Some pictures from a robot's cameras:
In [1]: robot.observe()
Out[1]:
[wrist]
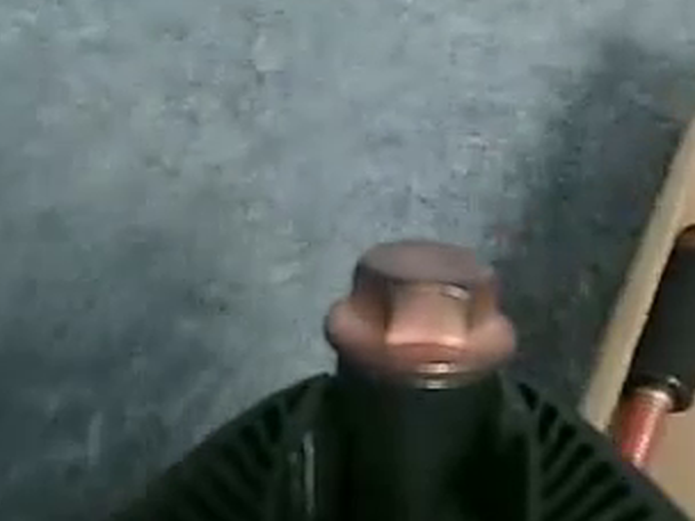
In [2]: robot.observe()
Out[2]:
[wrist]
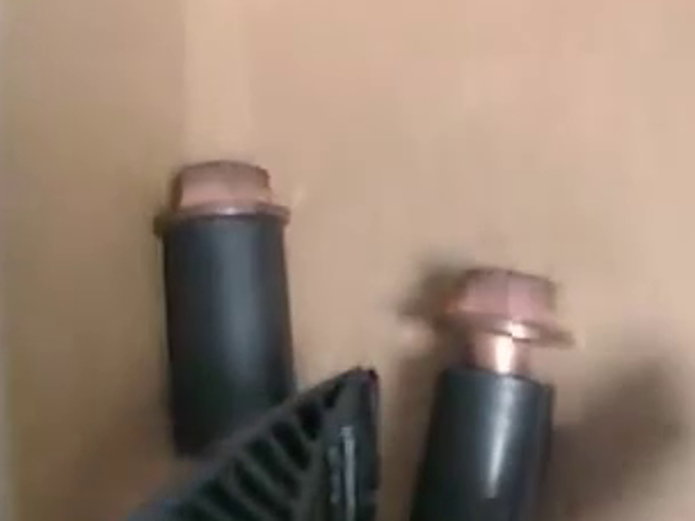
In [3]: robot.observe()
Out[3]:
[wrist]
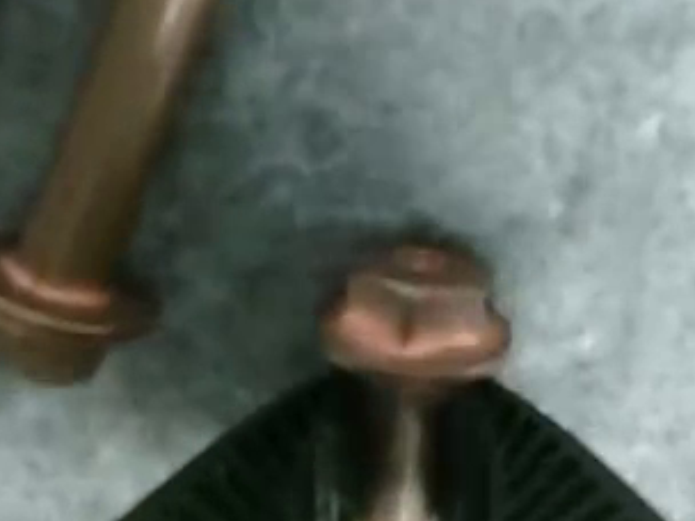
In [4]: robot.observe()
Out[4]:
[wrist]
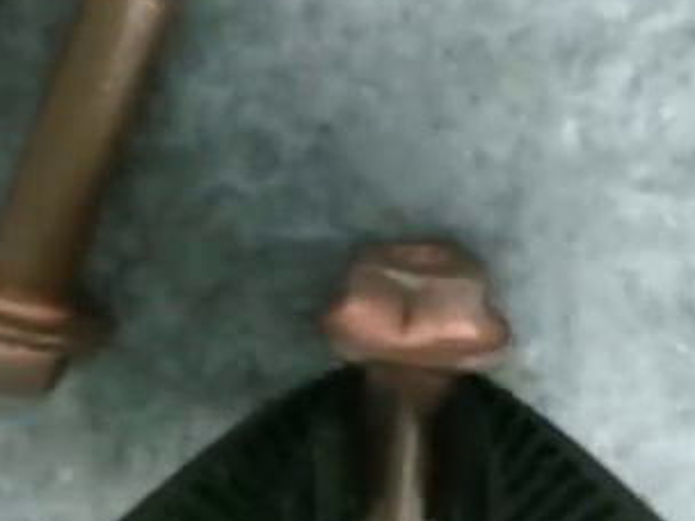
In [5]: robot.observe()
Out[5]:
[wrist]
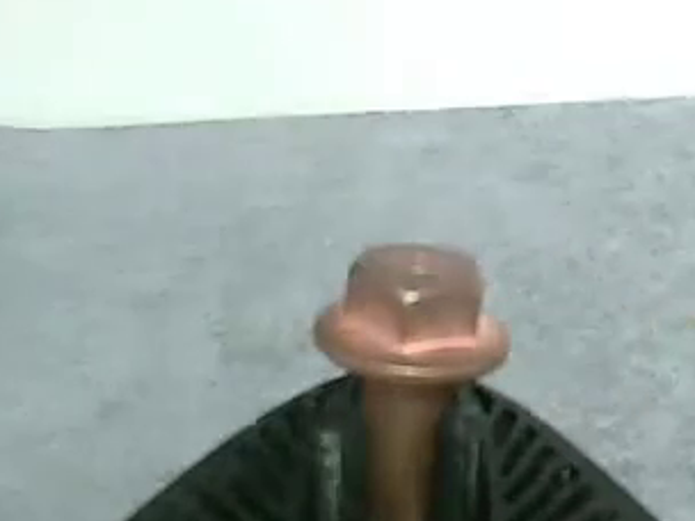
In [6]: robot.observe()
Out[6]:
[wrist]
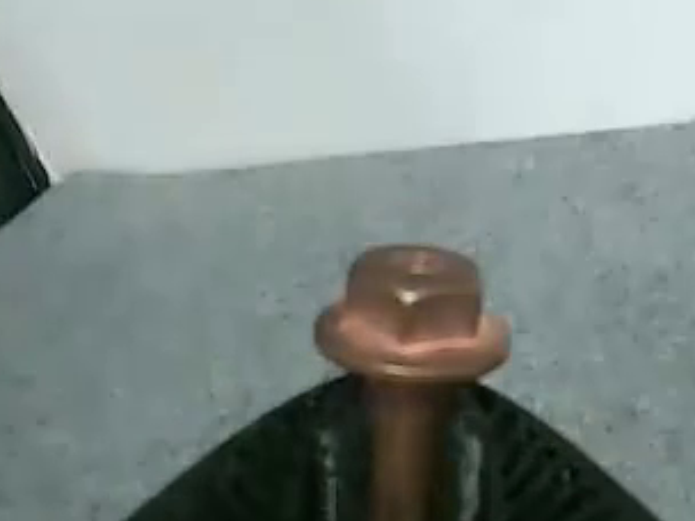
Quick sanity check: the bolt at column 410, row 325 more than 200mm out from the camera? no
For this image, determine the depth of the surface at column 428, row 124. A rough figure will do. about 590mm
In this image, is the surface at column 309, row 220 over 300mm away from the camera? yes
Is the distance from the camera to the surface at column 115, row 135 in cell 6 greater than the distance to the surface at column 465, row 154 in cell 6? yes
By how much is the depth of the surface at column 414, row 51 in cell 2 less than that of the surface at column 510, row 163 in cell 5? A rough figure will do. 301mm
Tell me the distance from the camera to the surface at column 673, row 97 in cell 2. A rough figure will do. about 163mm
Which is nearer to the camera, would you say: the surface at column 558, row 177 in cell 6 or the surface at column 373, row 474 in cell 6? the surface at column 373, row 474 in cell 6
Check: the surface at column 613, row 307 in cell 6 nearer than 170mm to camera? no
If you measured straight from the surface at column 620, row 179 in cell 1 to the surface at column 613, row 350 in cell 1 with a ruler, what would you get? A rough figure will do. about 93mm
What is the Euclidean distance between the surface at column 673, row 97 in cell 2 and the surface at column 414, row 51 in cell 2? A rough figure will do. about 45mm
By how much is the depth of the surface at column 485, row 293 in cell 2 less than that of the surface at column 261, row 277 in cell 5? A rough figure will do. 324mm
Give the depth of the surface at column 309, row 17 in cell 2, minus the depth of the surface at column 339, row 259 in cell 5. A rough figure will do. -277mm
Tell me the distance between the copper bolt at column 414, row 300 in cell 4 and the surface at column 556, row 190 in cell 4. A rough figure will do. about 21mm
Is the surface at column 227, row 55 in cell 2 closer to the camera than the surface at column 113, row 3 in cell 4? no
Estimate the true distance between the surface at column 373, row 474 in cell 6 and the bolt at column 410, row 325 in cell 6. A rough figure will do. about 19mm
